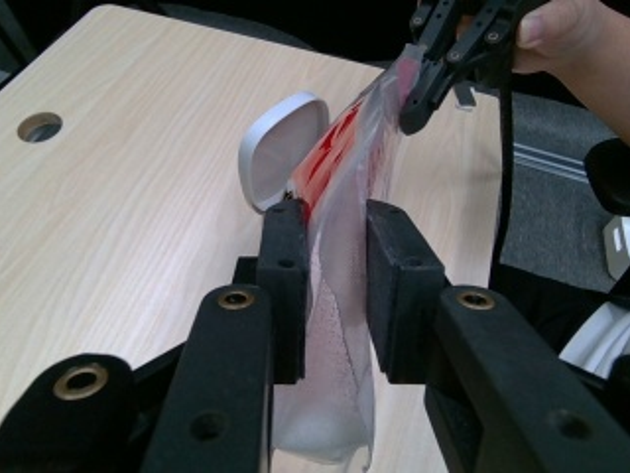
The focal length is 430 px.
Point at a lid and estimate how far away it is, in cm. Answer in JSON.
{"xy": [282, 135], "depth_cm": 27.5}
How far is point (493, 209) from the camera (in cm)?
44.3
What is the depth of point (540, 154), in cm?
131.0
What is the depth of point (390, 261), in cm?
8.5
